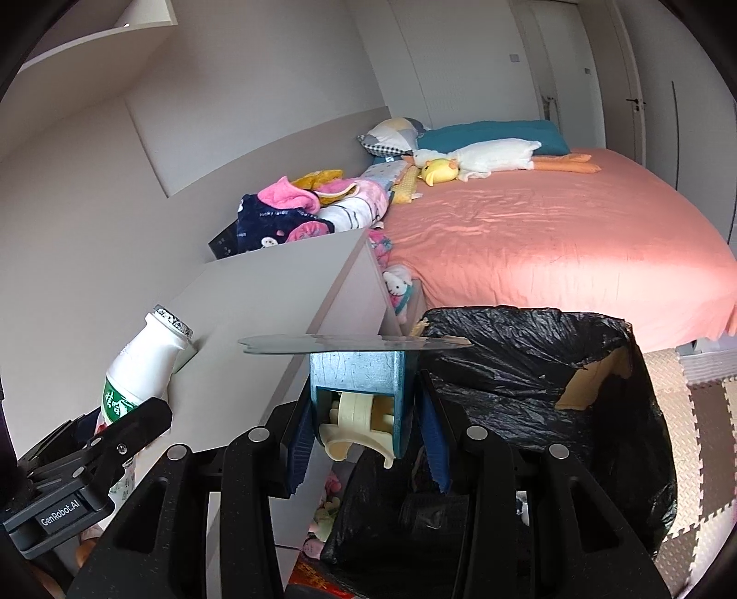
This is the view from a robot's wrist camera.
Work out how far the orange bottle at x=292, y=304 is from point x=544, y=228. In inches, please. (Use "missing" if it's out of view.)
missing
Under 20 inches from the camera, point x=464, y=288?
No.
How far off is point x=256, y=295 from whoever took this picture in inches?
Around 16.7 inches.
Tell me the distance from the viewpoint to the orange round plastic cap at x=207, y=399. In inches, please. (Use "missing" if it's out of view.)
missing
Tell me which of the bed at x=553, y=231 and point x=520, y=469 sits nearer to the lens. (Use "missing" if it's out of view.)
Point x=520, y=469.
